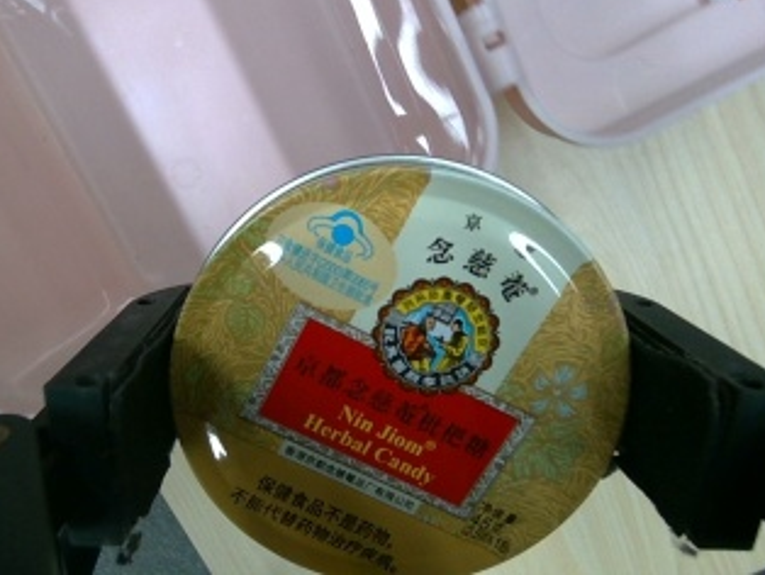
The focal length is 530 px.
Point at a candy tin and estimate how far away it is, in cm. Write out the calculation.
Pixel: (400, 356)
Edges: (171, 364), (627, 364)
Apparent size = 627 − 171 = 456 px
Real size ≈ 6.2 cm
Distance from the camera = focal length × real size / apparent size = 530 × 6.2 / 456 = 7.2 cm
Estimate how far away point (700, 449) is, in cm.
6.2
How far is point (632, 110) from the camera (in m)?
0.143
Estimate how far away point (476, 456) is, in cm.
7.2
